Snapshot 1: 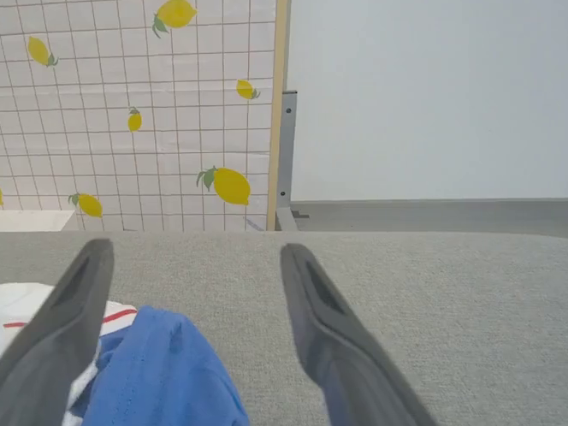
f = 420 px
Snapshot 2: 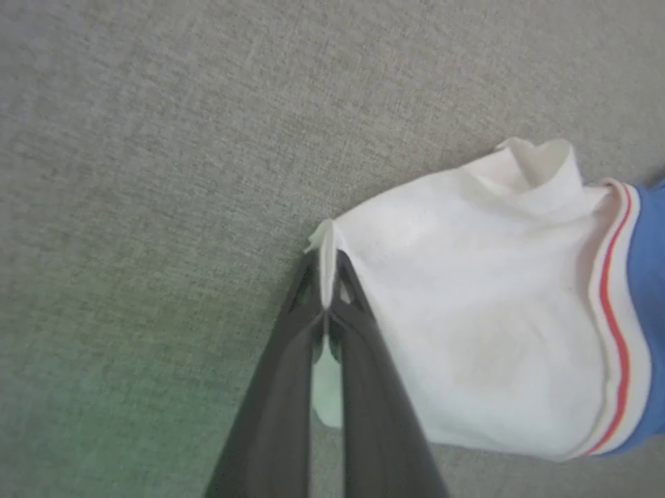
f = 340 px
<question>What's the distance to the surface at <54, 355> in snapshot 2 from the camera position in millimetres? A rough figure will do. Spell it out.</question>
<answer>Seventy-seven millimetres</answer>
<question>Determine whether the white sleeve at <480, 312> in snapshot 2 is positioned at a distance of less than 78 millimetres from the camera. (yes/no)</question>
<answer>No</answer>
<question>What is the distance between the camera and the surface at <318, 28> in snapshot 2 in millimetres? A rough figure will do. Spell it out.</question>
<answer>Ninety-nine millimetres</answer>
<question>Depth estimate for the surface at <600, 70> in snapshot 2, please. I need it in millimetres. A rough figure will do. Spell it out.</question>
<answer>One hundred fifty-four millimetres</answer>
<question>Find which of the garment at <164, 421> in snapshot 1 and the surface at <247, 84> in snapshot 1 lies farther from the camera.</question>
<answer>The surface at <247, 84> in snapshot 1</answer>
